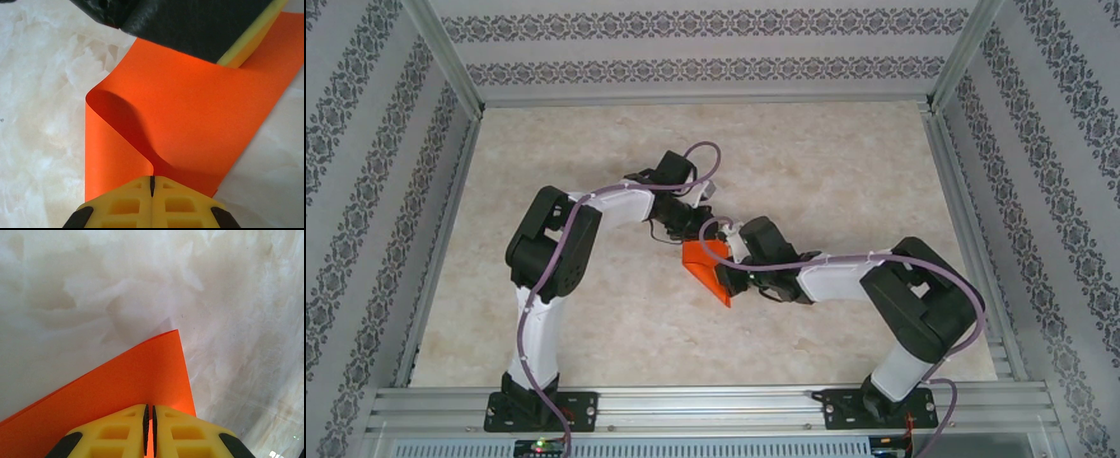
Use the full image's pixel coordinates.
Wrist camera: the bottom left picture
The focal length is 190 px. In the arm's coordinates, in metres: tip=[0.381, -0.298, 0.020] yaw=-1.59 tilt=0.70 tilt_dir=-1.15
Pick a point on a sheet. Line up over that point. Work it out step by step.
Sheet: at (118, 382)
Going straight down, the gripper lands at: (149, 412)
Error right in the image ≈ -0.016 m
Error up in the image ≈ 0.021 m
Image right, in the arm's axes = (cos(yaw), sin(yaw)) = (cos(-1.59), sin(-1.59)) = (-0.019, -1.000)
Image up, in the arm's axes = (-sin(yaw), cos(yaw)) = (1.000, -0.019)
Move = error right × image right + error up × image up = -0.016 × (-0.019, -1.000) + 0.021 × (1.000, -0.019) = (0.021, 0.016) m
Goal = tip + move = (0.381, -0.298) + (0.021, 0.016) = (0.402, -0.282) m
Distance to move = √(0.021² + 0.016²) = 0.026 m
Lined up before the move (within 0.02 m)? 0.026 ≥ 0.02, so no
